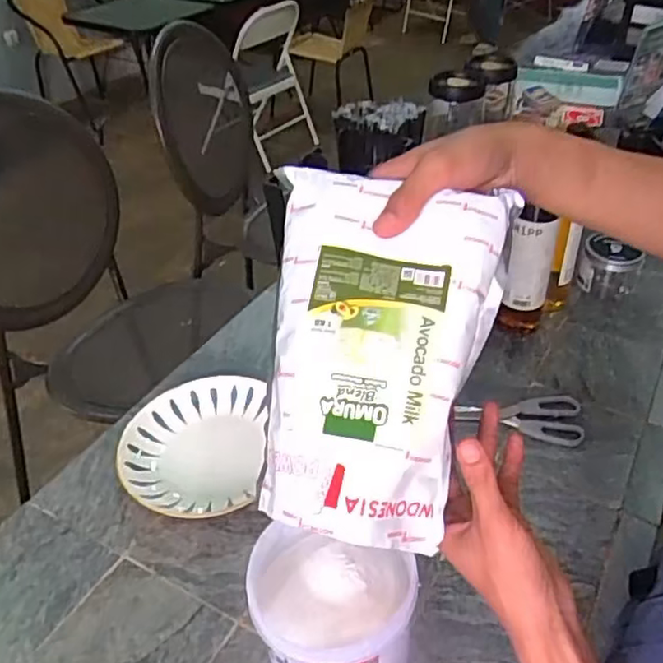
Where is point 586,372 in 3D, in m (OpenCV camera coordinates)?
(0.359, 0.057, 0.869)

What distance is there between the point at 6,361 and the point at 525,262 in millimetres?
952

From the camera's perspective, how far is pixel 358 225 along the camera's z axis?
1.431ft

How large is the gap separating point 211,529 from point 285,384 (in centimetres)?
36.1

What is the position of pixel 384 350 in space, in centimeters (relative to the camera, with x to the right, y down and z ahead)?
(3.4, 1.2, 40.1)

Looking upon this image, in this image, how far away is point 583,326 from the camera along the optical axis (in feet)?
3.112

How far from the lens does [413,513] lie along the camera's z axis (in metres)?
0.401

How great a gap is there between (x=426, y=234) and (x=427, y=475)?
16.0cm

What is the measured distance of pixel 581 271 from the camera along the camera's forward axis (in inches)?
39.11

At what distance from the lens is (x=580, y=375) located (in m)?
0.864

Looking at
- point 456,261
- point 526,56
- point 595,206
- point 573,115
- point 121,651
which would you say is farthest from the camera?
point 526,56

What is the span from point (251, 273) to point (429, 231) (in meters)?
1.084

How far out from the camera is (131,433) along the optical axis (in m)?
0.787

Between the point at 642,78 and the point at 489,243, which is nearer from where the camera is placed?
the point at 489,243

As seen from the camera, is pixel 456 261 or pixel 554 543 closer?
pixel 456 261

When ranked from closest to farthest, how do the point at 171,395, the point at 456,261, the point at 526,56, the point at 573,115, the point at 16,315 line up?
the point at 456,261 → the point at 171,395 → the point at 16,315 → the point at 573,115 → the point at 526,56

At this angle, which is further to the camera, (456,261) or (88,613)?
(88,613)

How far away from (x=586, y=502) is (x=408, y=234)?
0.445m

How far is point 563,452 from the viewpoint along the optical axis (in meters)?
0.758

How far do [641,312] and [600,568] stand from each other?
484 mm

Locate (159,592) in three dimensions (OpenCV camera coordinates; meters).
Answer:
(-0.171, 0.263, 0.658)

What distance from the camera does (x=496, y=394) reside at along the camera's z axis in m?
0.830

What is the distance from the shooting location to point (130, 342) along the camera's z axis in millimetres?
1401
